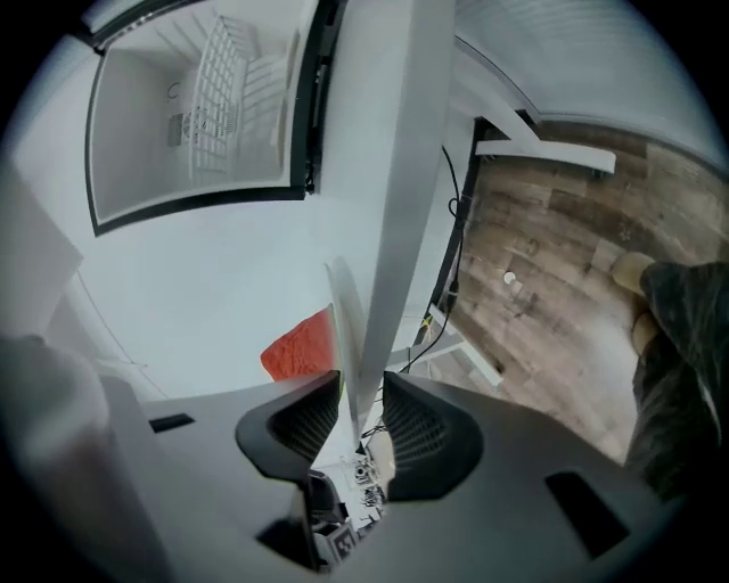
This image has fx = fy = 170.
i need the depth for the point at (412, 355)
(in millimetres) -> Around 779 mm.
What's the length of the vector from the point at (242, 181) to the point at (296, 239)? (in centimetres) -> Around 40.0 cm.
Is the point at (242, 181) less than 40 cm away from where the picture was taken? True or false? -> True.
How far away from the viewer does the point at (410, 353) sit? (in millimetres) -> Around 790 mm.
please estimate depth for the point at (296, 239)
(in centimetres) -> Around 58.9 cm.
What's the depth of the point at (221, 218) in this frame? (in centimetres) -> Around 45.7 cm.
